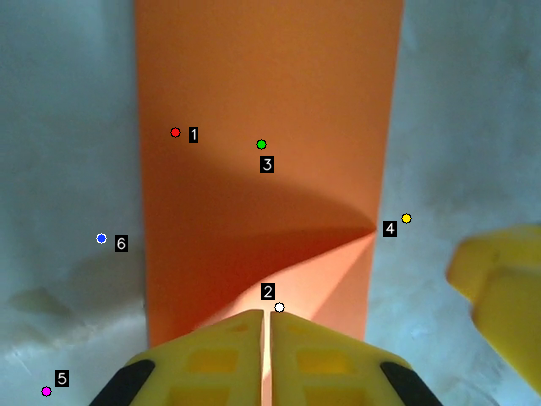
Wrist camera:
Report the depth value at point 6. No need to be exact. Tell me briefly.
The range from the camera to point 6 is 10cm.

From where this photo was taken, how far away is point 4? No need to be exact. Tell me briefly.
From the lens, point 4 is about 15cm away.

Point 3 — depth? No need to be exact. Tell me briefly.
From where the picture was taken, point 3 is about 11cm away.

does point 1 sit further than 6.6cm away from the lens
Yes

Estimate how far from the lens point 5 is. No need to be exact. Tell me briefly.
Point 5 lies at roughly 10cm from the camera.

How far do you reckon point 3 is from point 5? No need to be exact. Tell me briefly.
The distance separating point 3 and point 5 is roughly 10cm.

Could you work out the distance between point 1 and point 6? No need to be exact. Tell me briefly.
Point 1 and point 6 are 4cm apart.

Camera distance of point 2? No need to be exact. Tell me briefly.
In this image, the depth of point 2 is roughly 13cm.

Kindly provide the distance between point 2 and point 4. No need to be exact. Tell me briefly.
The Euclidean distance from point 2 to point 4 measures 7cm.

